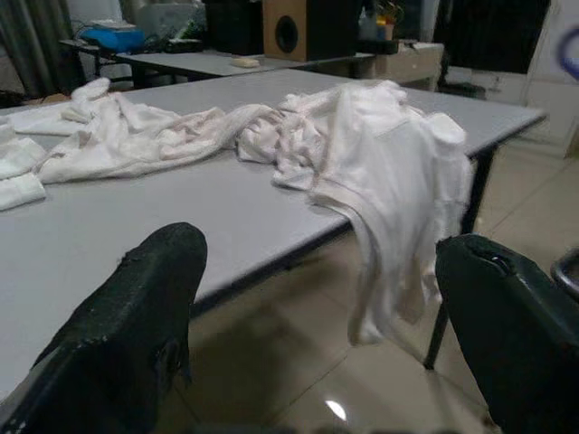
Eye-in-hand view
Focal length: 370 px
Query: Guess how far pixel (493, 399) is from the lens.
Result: 3.0 inches, roughly.
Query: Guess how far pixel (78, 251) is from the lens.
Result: 11.3 inches, roughly.
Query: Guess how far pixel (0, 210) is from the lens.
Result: 13.4 inches, roughly.
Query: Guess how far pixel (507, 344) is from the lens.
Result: 2.8 inches, roughly.
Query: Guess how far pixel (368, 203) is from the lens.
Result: 13.3 inches, roughly.
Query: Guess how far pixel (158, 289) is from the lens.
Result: 2.8 inches, roughly.
